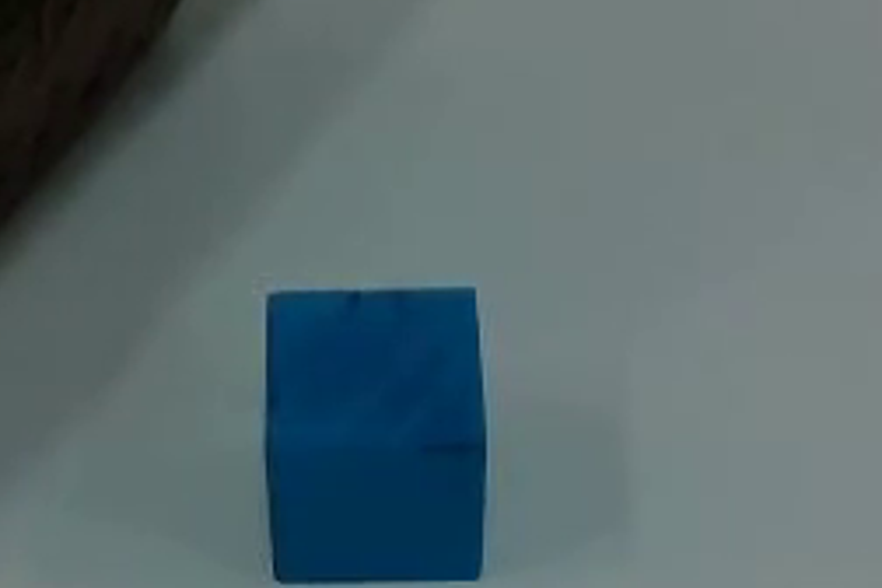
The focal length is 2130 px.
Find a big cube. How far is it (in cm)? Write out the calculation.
Position in the image: (372, 435)
Edge pixels: (371, 293), (379, 583)
Size in pixels = sqrt((379 - 371)^2 + (583 - 293)^2) = 290 px
Real size: about 6.8 cm
Distance from the camera = focal length * real size / size in pixels = 2130 * 6.8 / 290 = 49.9 cm
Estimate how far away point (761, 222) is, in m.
0.580
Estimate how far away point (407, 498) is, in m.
0.479
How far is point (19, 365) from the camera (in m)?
0.558
